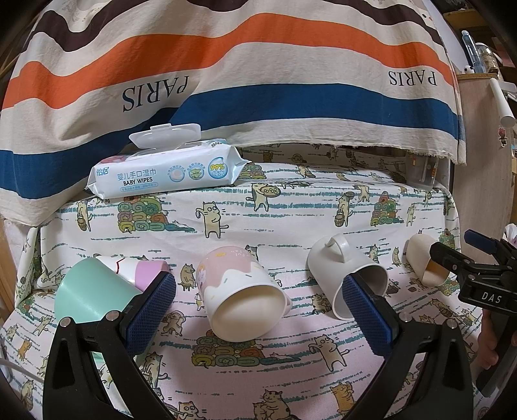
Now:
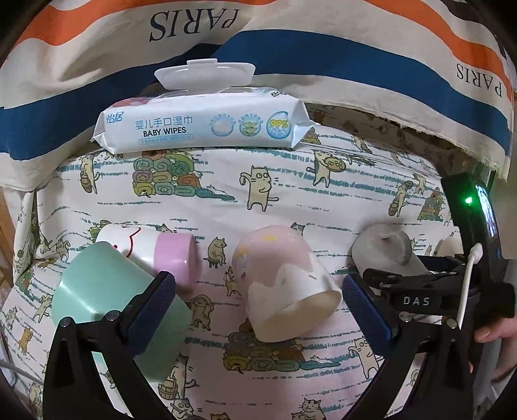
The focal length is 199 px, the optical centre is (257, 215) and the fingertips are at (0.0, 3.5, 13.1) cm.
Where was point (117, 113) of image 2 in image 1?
[104, 168]
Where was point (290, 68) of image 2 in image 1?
[233, 119]
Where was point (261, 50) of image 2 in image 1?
[208, 108]
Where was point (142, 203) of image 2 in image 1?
[126, 238]
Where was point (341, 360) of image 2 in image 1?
[301, 355]
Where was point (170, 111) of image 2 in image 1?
[140, 166]
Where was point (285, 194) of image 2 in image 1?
[233, 221]
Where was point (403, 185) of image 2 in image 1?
[343, 197]
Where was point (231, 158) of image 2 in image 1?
[187, 198]
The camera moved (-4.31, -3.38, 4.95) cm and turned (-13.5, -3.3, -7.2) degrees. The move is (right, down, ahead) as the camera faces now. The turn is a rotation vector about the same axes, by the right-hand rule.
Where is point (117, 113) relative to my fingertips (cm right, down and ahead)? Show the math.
Match in image 1: (104, 168)
Lens distortion: too large to triangulate
Depth ≈ 12.9 cm
Right of the camera ≈ -12.6 cm
Down from the camera ≈ -9.3 cm
From the fingertips = (right, down, depth) − fingertips = (-12.6, -9.3, 12.9) − (0.0, 3.5, 13.1) = (-12.6, -12.8, -0.2) cm
Between the fingers? no
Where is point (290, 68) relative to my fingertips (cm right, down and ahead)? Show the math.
Match in image 1: (233, 119)
Lens distortion: too large to triangulate
Depth ≈ 20.0 cm
Right of the camera ≈ 4.3 cm
Down from the camera ≈ -18.9 cm
From the fingertips = (right, down, depth) − fingertips = (4.3, -18.9, 20.0) − (0.0, 3.5, 13.1) = (4.3, -22.4, 6.9) cm
Between the fingers? no
